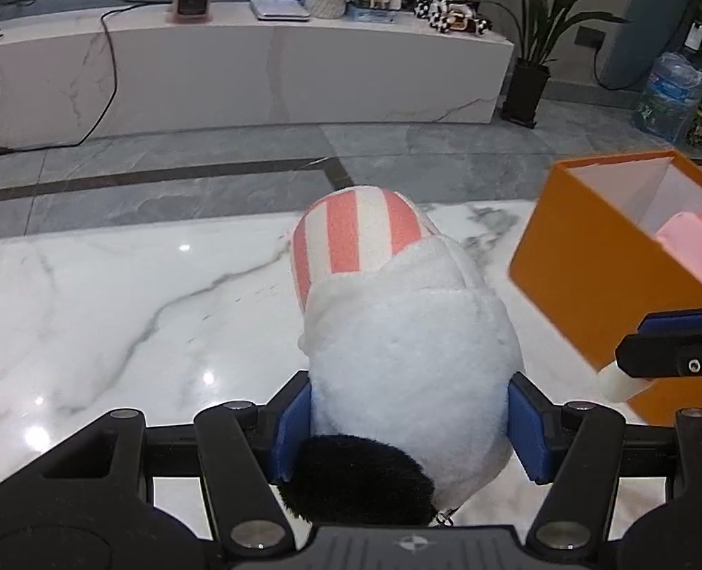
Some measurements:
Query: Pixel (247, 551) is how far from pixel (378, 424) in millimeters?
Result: Around 67 mm
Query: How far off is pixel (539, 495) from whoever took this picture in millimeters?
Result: Around 287 mm
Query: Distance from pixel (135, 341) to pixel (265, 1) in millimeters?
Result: Around 1327 mm
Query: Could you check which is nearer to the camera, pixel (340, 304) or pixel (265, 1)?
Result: Pixel (340, 304)
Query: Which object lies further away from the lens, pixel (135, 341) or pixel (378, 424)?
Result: Pixel (135, 341)
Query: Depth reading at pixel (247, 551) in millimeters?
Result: Around 61 mm
